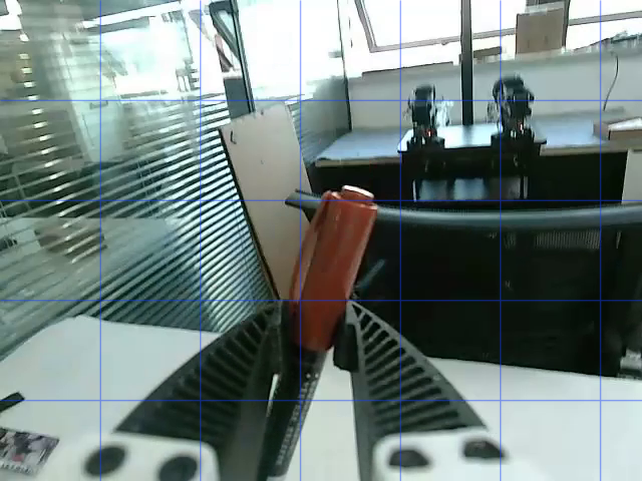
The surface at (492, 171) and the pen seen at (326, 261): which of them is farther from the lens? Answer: the surface at (492, 171)
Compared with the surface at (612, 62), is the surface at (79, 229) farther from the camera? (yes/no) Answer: no
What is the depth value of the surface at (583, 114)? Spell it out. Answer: one thousand seven hundred forty-one millimetres
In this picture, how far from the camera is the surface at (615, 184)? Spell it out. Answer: one thousand four hundred two millimetres
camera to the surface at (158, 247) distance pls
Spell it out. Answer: one thousand thirty-two millimetres
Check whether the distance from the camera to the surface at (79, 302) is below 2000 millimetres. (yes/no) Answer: yes
